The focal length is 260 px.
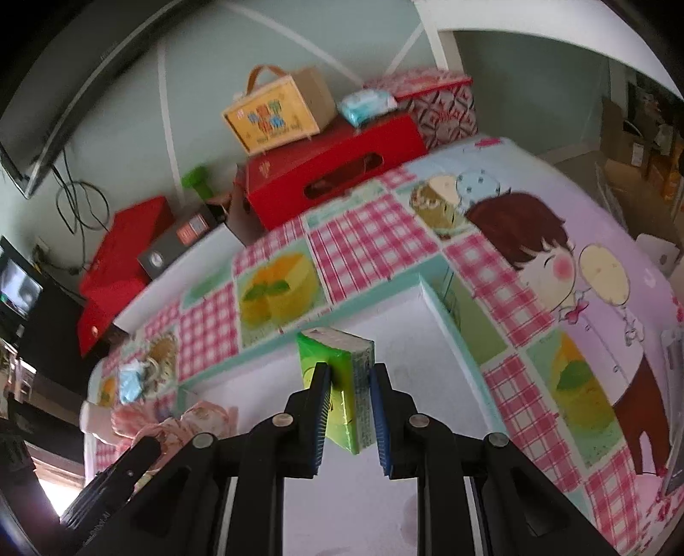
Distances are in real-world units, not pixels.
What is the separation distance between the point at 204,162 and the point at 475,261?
2.199 feet

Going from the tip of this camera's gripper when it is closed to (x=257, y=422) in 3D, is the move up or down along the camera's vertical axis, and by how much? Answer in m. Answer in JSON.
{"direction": "down", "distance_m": 0.079}

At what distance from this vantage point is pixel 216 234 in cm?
39.7

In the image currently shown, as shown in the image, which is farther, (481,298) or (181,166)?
(181,166)

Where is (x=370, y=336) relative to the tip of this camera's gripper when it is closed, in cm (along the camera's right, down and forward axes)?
(1.9, -0.6, 9.7)

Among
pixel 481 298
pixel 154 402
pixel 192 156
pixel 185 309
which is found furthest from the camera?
pixel 192 156

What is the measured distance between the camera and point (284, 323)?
10.82 inches

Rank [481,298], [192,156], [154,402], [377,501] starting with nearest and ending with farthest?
[377,501]
[481,298]
[154,402]
[192,156]

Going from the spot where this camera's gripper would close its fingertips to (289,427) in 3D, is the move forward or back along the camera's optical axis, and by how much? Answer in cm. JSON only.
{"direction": "back", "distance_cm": 5.7}

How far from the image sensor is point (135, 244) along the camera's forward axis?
1.421 feet

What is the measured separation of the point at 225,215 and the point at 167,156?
355mm

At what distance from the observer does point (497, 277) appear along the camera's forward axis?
0.210 m

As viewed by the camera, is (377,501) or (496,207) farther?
(496,207)

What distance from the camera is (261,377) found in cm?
24.7

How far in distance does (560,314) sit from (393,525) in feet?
0.691

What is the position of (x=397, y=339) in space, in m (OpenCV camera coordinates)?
(0.042, 0.032, 0.216)

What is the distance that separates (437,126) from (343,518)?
2.114ft

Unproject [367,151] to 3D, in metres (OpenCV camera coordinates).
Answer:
(0.037, -0.262, 0.403)

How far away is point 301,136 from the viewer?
43.8cm

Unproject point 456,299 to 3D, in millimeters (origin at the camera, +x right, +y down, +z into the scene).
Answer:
(97, -2, 218)

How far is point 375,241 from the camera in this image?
0.938ft

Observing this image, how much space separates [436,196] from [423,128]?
28.5 centimetres

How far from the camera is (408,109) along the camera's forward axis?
40.5cm

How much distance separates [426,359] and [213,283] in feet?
1.077

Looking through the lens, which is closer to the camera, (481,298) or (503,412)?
(503,412)

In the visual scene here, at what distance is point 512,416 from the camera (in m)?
0.149

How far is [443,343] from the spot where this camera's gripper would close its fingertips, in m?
0.104
